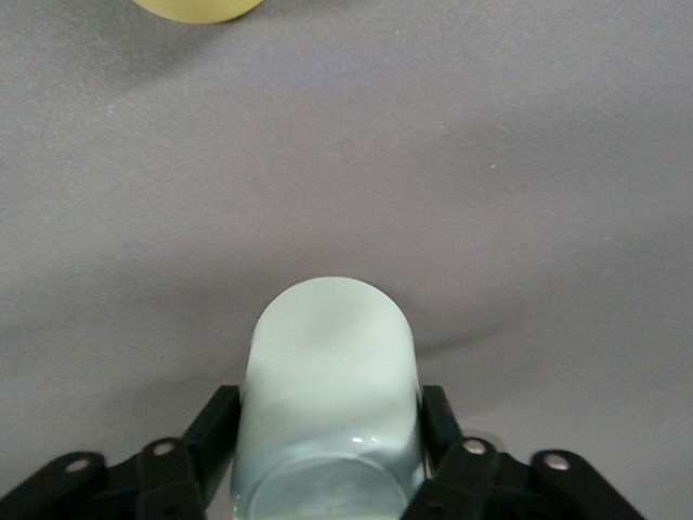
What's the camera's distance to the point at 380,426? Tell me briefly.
120 millimetres from the camera.
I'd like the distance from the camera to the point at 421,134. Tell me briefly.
Maybe 166 millimetres.
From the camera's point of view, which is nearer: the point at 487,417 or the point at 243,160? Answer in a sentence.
I'd say the point at 243,160.
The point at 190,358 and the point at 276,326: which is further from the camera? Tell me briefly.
Looks like the point at 190,358.
